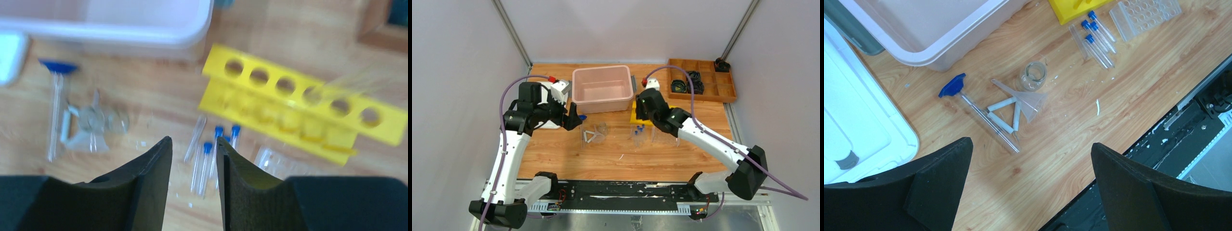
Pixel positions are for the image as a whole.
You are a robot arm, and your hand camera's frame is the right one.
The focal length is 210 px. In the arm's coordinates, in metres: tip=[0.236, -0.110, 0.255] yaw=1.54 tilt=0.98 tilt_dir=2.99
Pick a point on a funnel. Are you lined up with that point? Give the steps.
Funnel: at (1028, 103)
Where the gripper would land if it went straight down: (1008, 140)
Gap right in the image ~ 0.033 m
Gap up in the image ~ 0.067 m
Image right, in the arm's axes = (cos(yaw), sin(yaw)) = (cos(1.54), sin(1.54)) = (0.031, 1.000)
Image up, in the arm's axes = (-sin(yaw), cos(yaw)) = (-1.000, 0.031)
Move = gap right * image right + gap up * image up = 0.033 * (0.031, 1.000) + 0.067 * (-1.000, 0.031) = (-0.066, 0.035) m
Target = tip + move = (0.236, -0.110) + (-0.066, 0.035) = (0.170, -0.075) m
Length of the move = sqrt((-0.066)**2 + 0.035**2) = 0.075 m
Lined up (within 0.02 m)? 0.075 >= 0.02, so no
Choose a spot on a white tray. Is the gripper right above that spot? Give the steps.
White tray: at (858, 120)
Where the gripper would land if it went straight down: (1008, 140)
Gap right in the image ~ -0.250 m
Gap up in the image ~ 0.027 m
Image right, in the arm's axes = (cos(yaw), sin(yaw)) = (cos(1.54), sin(1.54)) = (0.031, 1.000)
Image up, in the arm's axes = (-sin(yaw), cos(yaw)) = (-1.000, 0.031)
Move = gap right * image right + gap up * image up = -0.250 * (0.031, 1.000) + 0.027 * (-1.000, 0.031) = (-0.035, -0.249) m
Target = tip + move = (0.236, -0.110) + (-0.035, -0.249) = (0.201, -0.359) m
Length of the move = sqrt((-0.035)**2 + (-0.249)**2) = 0.251 m
Lined up (within 0.02 m)? 0.251 >= 0.02, so no
